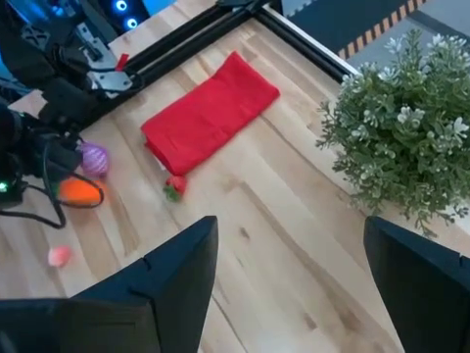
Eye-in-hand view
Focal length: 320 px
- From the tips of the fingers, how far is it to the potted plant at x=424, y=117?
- 215 mm
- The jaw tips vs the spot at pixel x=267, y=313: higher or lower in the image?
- higher
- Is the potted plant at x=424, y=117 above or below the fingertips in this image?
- above
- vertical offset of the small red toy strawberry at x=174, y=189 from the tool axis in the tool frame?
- down: 130 mm
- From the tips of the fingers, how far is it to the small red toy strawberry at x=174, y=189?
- 400 mm
